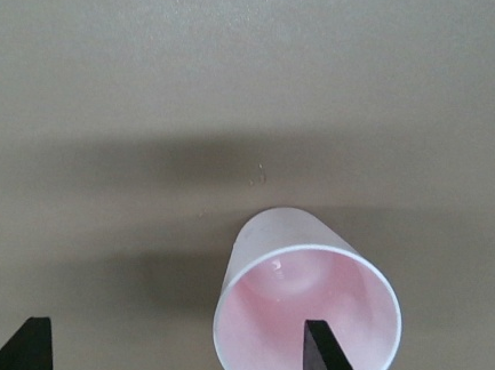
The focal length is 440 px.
Measured against the claw, the pink cup at (x=293, y=272) lies right.
In the pointing direction, the distance still to close between the jaws and the pink cup at (x=293, y=272) is 90 millimetres.
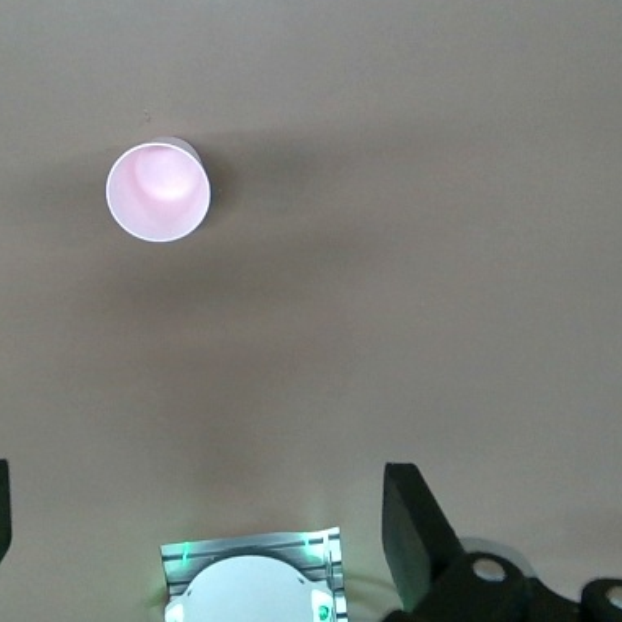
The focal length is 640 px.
Measured against the claw, the pink cup at (x=157, y=190) lies left.
In the pointing direction, the distance still to close between the jaws and the pink cup at (x=157, y=190) is 379 millimetres.
